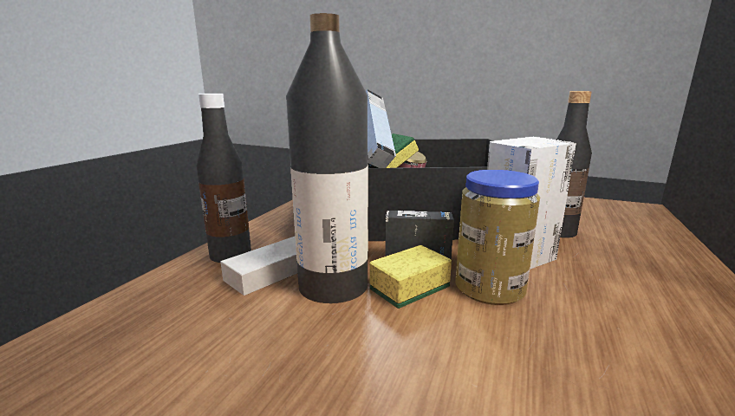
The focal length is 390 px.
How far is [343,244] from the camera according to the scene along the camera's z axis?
0.43 m

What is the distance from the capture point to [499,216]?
0.41 meters

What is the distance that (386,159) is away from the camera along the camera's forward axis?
0.61 metres

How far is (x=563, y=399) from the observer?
317 mm

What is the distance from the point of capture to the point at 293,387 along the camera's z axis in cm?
32.9

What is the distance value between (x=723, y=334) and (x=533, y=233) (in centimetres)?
20.9

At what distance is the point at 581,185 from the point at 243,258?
20.53 inches

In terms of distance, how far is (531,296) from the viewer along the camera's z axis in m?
0.47

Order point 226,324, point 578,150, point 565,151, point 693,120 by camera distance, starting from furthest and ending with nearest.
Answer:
1. point 693,120
2. point 578,150
3. point 565,151
4. point 226,324

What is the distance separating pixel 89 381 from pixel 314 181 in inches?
10.52

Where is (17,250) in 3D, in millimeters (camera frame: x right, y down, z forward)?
(-1950, 234, 2155)

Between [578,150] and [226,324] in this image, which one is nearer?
[226,324]

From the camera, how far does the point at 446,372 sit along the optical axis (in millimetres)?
346

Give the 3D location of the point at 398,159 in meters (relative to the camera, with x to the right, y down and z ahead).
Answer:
(0.055, -0.086, 0.695)

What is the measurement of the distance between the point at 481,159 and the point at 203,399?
75.2 centimetres

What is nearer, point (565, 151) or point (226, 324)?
point (226, 324)

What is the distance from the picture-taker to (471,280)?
0.45 m

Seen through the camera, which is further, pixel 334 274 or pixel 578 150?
pixel 578 150

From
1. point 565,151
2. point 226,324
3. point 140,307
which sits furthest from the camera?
point 565,151

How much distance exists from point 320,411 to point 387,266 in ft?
0.62

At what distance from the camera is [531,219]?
1.370 ft

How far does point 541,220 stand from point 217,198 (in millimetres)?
436

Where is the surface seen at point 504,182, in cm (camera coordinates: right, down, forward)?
(14.6, -2.7, 41.4)
